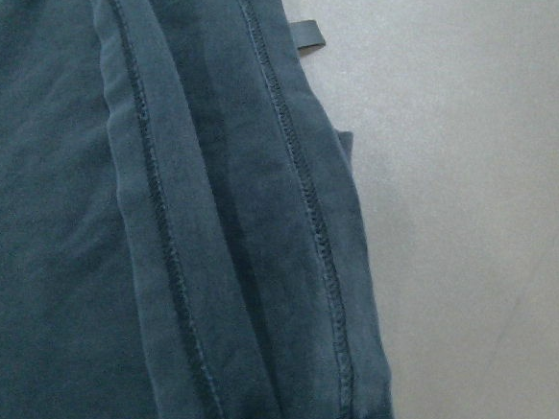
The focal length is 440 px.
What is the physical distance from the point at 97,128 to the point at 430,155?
150 millimetres

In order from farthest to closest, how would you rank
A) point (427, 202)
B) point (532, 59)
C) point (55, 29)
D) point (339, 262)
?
point (55, 29) > point (532, 59) > point (427, 202) > point (339, 262)

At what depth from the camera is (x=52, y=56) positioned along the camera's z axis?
0.726ft

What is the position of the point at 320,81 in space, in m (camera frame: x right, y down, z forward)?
(0.019, -0.061, 0.211)

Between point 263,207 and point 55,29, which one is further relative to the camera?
point 55,29

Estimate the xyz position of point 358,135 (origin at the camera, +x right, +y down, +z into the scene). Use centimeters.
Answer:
(3.5, -3.3, 19.8)

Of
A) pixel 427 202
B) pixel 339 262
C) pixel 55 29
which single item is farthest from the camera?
pixel 55 29

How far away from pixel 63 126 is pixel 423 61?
0.563 ft

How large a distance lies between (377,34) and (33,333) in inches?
8.02

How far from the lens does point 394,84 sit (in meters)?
0.207

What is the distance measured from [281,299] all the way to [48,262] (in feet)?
0.328

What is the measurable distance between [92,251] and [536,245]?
0.580ft

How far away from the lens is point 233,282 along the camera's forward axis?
163mm

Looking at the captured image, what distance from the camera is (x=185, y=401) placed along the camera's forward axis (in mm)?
152

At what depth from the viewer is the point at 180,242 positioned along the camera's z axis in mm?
172

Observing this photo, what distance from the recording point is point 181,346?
0.159m

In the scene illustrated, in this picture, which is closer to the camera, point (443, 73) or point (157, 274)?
point (157, 274)

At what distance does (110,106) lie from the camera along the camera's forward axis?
0.204 metres

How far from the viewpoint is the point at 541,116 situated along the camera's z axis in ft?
0.637

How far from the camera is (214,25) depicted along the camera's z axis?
0.717 ft

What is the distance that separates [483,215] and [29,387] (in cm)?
18.8

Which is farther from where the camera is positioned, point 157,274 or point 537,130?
point 537,130

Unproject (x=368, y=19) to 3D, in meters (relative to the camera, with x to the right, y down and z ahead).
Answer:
(0.045, -0.095, 0.224)
